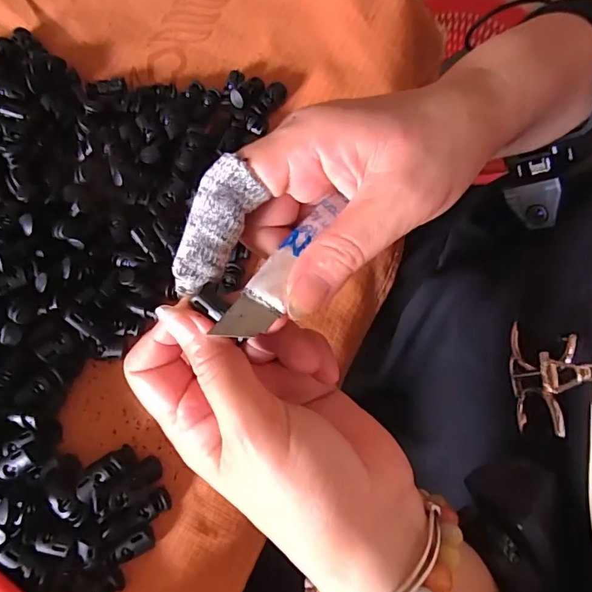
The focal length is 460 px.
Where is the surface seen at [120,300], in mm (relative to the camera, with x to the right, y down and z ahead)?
(-106, 3, 270)

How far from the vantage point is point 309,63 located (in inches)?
13.22

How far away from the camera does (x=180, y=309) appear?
0.17 meters

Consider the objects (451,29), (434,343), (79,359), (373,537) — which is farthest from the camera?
(451,29)

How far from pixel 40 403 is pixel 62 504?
2.19 inches

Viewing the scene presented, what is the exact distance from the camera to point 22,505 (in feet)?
0.75

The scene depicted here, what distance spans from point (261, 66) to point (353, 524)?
30.8 centimetres

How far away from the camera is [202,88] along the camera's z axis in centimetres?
31.8

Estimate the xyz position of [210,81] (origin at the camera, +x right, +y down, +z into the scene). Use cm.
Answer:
(-6.3, -15.6, 33.4)

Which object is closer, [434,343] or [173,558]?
[173,558]

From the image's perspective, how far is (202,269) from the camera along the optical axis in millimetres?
175

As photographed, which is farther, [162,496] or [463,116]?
[162,496]

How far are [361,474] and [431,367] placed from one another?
0.506ft

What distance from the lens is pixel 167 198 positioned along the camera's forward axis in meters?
0.29

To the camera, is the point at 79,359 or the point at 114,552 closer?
the point at 114,552

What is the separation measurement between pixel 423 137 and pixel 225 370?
11.0 cm

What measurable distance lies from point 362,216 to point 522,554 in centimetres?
15.9

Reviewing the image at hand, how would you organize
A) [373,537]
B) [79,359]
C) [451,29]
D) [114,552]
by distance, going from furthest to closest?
[451,29] > [79,359] > [114,552] > [373,537]

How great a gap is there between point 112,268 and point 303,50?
0.21 metres

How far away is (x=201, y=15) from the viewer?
1.126 feet

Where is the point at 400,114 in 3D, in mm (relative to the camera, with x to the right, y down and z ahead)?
(37, -66, 172)

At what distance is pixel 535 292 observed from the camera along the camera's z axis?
0.25 metres

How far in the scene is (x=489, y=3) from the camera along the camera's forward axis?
653 millimetres
